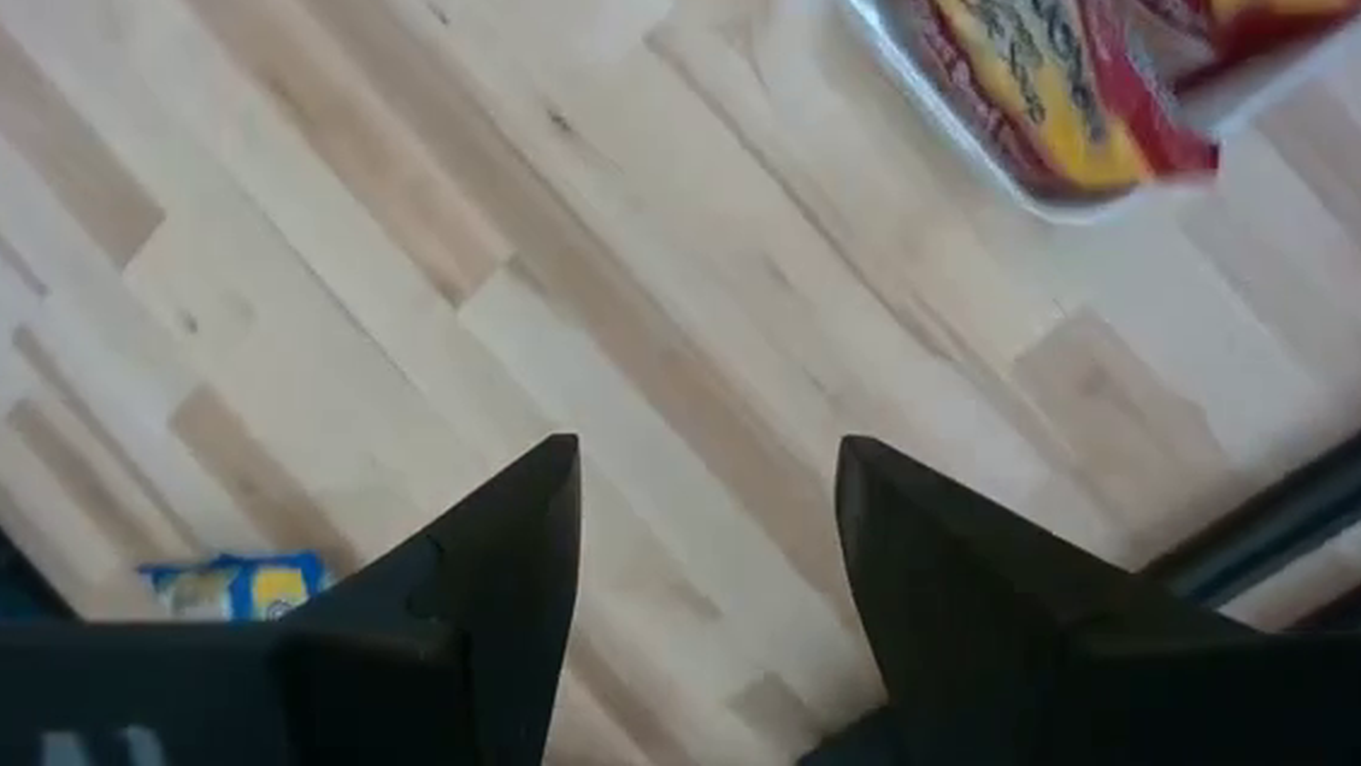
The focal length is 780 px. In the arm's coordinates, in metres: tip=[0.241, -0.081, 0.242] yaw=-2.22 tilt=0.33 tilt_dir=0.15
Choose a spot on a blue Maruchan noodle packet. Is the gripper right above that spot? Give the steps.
Blue Maruchan noodle packet: pixel (234, 586)
Where the gripper would land: (799, 308)
Error right in the picture ≈ -0.275 m
Error up in the picture ≈ -0.145 m
Picture right, in the arm's axes = (cos(yaw), sin(yaw)) = (cos(-2.22), sin(-2.22)) = (-0.605, -0.797)
Picture up, in the arm's axes = (-sin(yaw), cos(yaw)) = (0.797, -0.605)
Move = error right × picture right + error up × picture up = -0.275 × (-0.605, -0.797) + (-0.145) × (0.797, -0.605) = (0.051, 0.307) m
Target = tip + move = (0.241, -0.081) + (0.051, 0.307) = (0.292, 0.226) m
Length of the move = √(0.051² + 0.307²) = 0.311 m
Lined up (within 0.02 m)? 0.311 ≥ 0.02, so no
